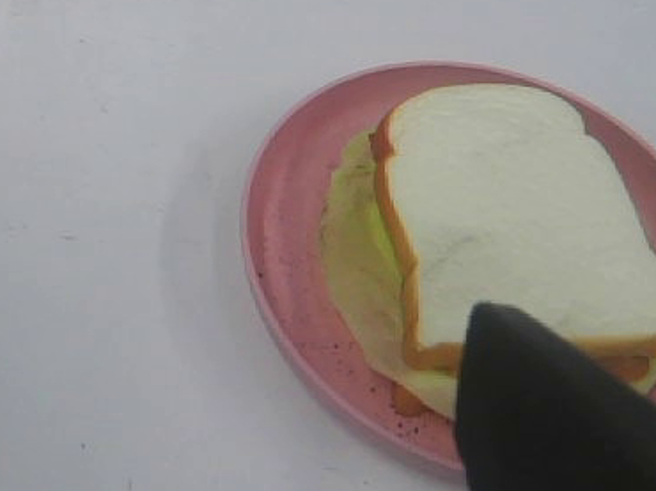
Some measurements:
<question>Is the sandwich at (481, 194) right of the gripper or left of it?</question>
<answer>right</answer>
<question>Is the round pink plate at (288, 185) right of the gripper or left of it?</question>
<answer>right</answer>
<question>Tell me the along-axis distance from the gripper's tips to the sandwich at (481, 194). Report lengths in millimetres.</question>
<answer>about 234 millimetres</answer>
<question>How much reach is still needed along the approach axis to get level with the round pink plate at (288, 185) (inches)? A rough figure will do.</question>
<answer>about 11 inches</answer>
